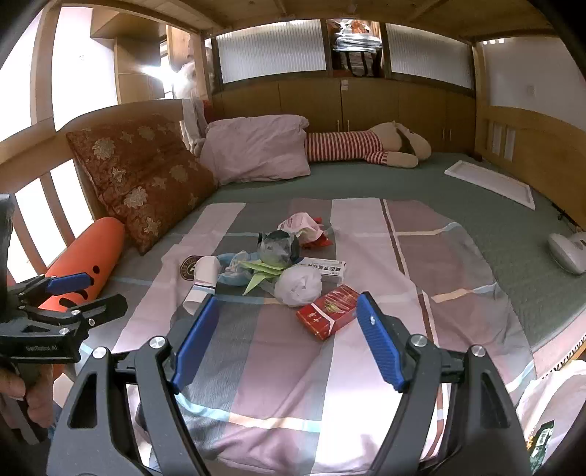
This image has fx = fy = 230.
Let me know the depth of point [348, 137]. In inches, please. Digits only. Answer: 40
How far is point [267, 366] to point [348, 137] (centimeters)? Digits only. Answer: 105
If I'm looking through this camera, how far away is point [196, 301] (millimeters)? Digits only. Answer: 313
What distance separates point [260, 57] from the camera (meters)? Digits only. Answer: 1.11
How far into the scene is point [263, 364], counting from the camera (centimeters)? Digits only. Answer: 27
